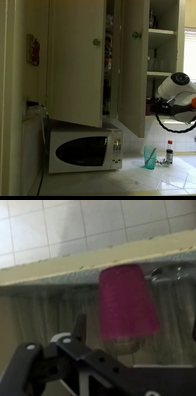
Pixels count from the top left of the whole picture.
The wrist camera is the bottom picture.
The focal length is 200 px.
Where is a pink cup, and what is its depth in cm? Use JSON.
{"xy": [127, 300], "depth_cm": 23.0}
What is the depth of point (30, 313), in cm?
34.7
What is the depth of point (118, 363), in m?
0.089
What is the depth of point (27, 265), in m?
0.244
